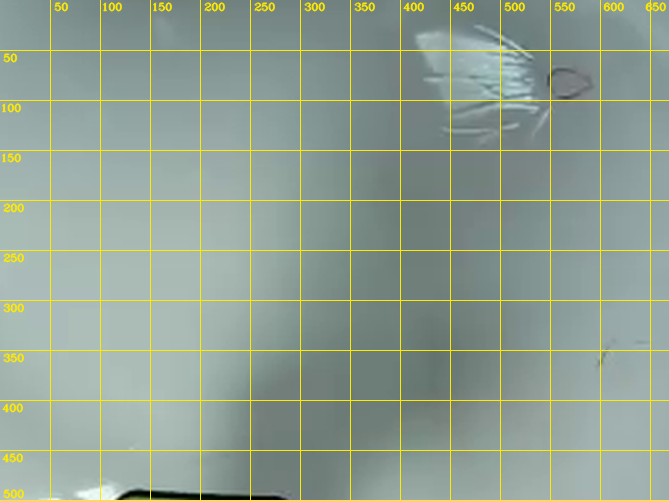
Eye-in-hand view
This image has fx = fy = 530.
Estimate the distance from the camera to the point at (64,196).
approx. 217 mm

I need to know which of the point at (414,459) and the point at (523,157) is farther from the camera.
the point at (523,157)

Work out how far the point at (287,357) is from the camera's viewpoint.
approx. 218 mm

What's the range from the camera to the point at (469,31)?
approx. 291 mm

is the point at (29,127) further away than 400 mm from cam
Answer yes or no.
no

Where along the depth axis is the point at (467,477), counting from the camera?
approx. 222 mm

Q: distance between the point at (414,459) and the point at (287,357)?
approx. 71 mm

